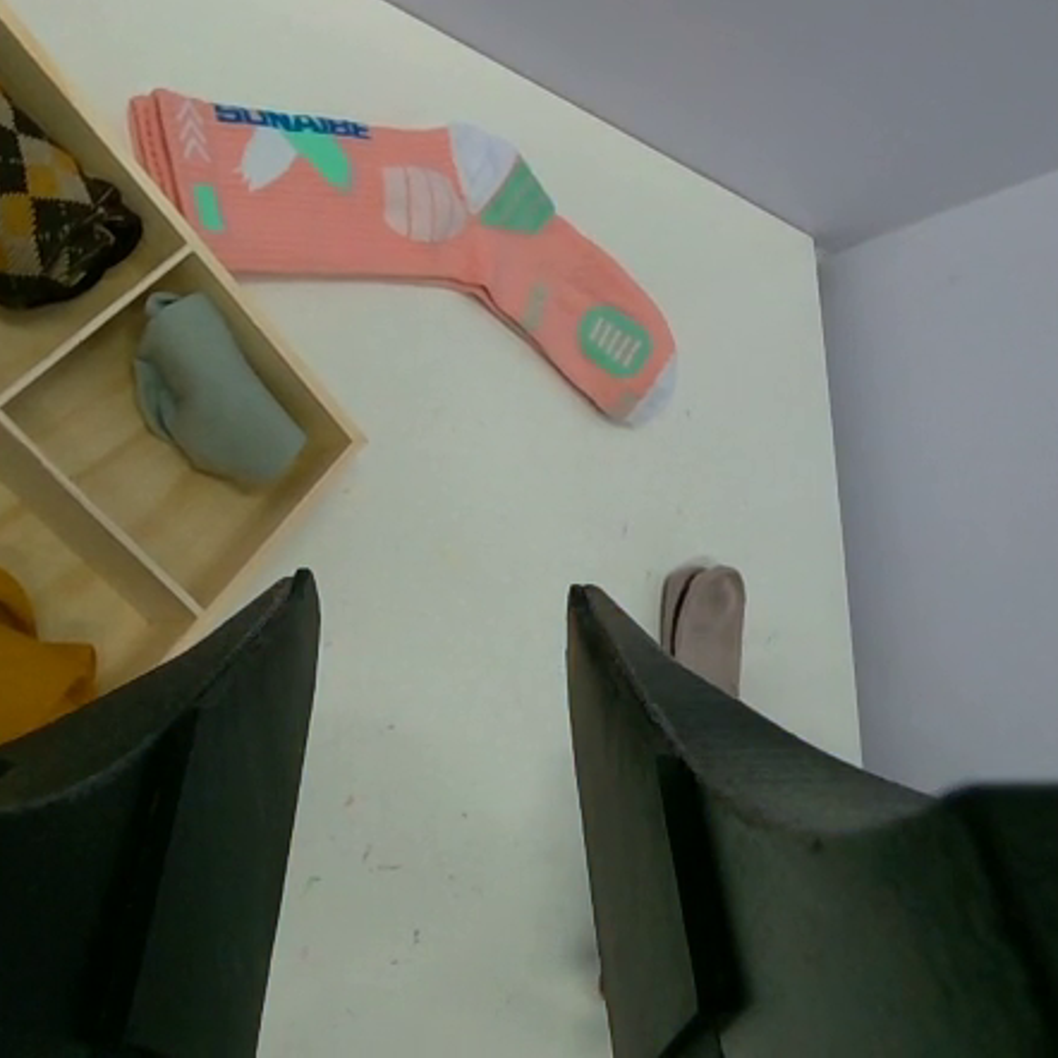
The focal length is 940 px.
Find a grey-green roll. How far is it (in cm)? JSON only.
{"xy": [202, 393], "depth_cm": 39.0}
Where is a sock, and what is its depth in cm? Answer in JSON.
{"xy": [286, 195], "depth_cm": 46.2}
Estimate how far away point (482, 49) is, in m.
0.60
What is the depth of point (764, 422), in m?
0.75
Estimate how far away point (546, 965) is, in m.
0.52
